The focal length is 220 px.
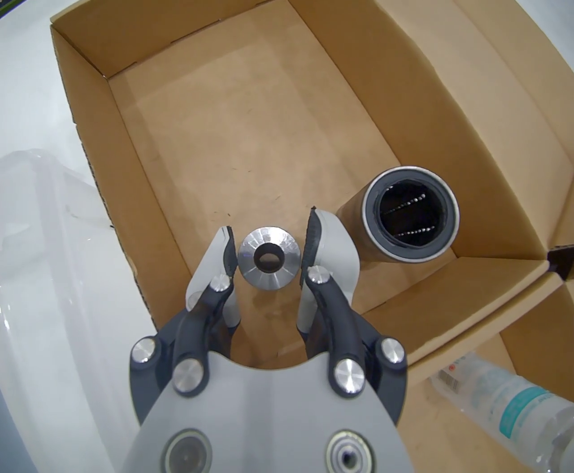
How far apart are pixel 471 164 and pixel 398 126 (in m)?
0.061

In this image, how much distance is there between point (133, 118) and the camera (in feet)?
0.634

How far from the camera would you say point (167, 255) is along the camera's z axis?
0.154 meters

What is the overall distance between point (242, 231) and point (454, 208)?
142 millimetres

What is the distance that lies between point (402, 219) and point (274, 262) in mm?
86

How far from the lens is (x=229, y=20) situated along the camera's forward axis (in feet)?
0.662

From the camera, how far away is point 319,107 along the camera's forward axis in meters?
0.189

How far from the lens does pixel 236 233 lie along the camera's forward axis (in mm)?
178

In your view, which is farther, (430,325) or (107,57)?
(107,57)

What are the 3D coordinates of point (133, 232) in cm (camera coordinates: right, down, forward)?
(-9.0, 0.3, 13.0)

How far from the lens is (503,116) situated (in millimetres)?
129

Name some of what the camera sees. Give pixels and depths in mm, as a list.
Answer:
- black hollow cylinder (406, 220): 132 mm

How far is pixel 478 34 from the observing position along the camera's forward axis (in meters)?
0.199

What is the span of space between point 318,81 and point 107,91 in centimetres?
19.7

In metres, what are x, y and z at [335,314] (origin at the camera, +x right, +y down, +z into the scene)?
(0.019, 0.030, 0.073)

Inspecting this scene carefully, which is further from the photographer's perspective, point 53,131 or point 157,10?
point 53,131

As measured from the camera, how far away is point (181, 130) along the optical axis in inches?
7.49

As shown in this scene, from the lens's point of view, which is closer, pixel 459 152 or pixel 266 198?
pixel 459 152
